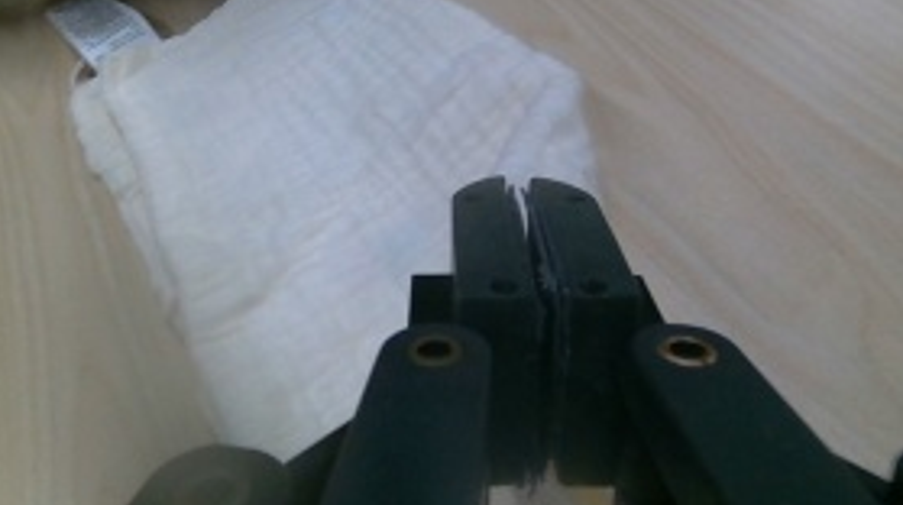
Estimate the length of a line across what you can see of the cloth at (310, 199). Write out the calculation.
Physical span ≈ 14.5 cm
Endpoints: (156, 279), (568, 68)
Span in pixels = √((568 − 156)² + (279 − 68)²) = 463 px
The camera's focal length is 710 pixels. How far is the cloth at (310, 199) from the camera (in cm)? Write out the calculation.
Depth = focal length × physical span ÷ span in pixels = 710 × 14.5 ÷ 463 = 22.2 cm
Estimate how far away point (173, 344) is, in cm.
20.2
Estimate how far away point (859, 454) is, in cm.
14.7
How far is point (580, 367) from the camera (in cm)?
7.7
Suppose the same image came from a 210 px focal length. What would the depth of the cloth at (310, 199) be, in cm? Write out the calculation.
Depth = focal length × physical span ÷ span in pixels = 210 × 14.5 ÷ 463 = 6.6 cm
